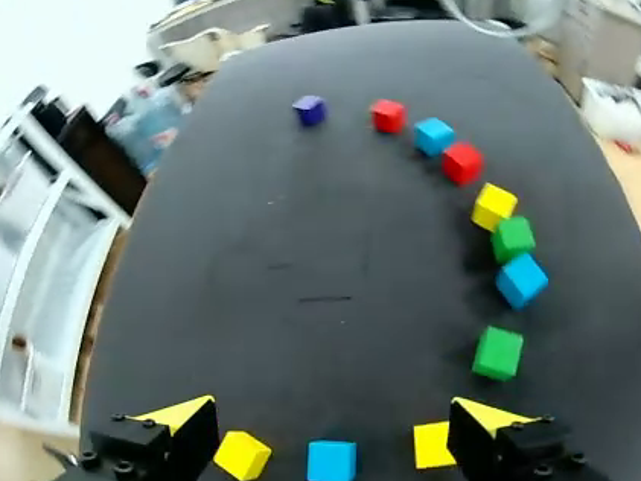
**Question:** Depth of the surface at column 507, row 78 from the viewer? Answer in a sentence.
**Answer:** Along the camera's viewing axis, the surface at column 507, row 78 is 42 cm out.

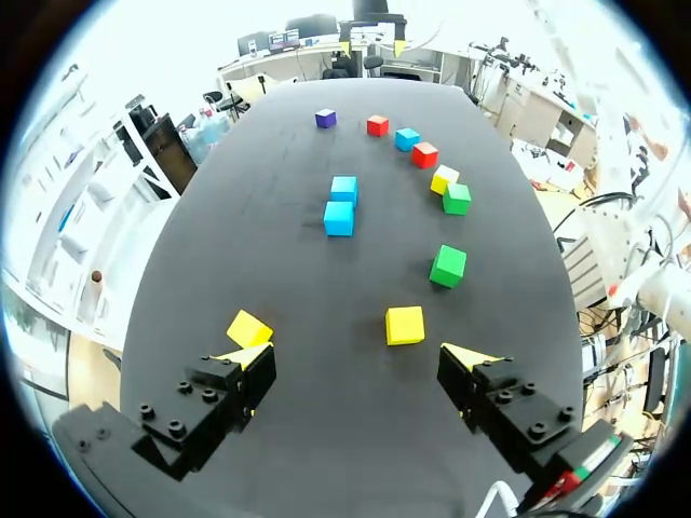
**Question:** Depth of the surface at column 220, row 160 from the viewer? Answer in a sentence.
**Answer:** Along the camera's viewing axis, the surface at column 220, row 160 is 38 cm out.

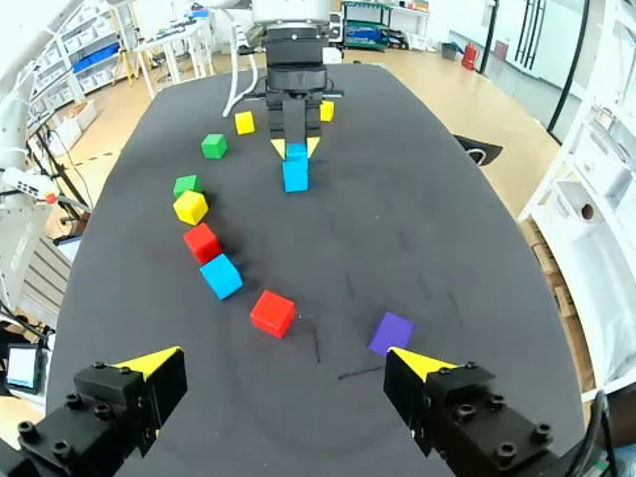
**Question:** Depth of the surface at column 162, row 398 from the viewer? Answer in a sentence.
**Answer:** Along the camera's viewing axis, the surface at column 162, row 398 is 7 cm out.

